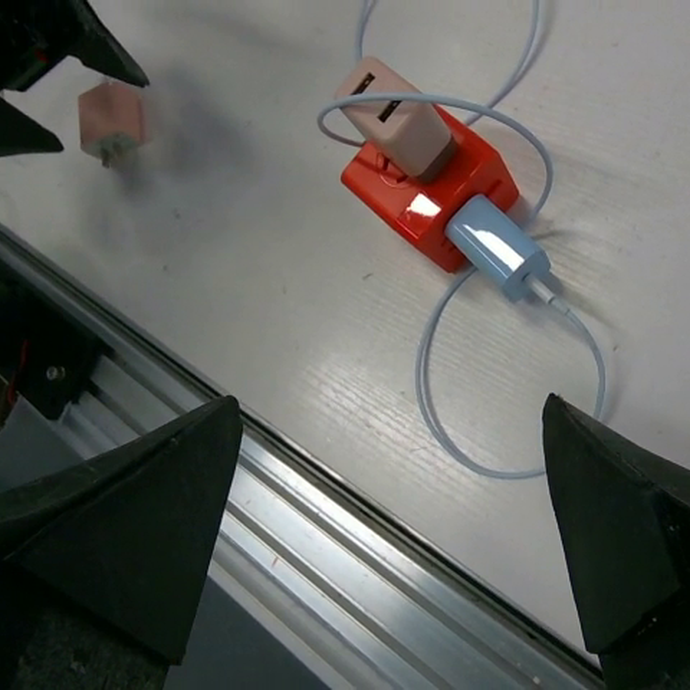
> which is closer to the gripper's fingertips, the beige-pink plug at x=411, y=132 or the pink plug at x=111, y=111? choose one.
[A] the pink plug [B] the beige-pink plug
[B] the beige-pink plug
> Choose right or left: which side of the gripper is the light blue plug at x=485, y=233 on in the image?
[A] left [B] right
[B] right
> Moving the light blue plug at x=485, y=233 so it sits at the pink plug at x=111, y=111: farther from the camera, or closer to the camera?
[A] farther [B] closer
[A] farther
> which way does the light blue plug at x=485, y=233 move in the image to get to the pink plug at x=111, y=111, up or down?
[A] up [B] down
[A] up
